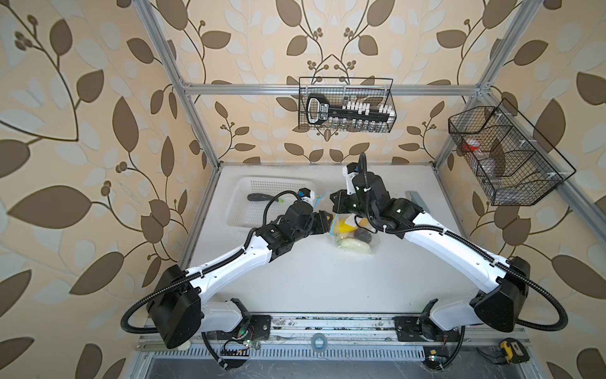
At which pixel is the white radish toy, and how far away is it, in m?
(359, 246), 0.880 m
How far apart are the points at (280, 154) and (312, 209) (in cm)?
67.1
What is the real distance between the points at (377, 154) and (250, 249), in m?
0.898
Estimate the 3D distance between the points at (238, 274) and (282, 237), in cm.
13.5
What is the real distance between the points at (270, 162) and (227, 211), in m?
0.416
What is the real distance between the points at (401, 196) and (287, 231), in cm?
69.4
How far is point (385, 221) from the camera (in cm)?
52.8
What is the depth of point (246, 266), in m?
0.507
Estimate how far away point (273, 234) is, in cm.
58.0
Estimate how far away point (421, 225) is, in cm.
49.7
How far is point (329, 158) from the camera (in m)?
1.247
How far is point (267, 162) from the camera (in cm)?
126.4
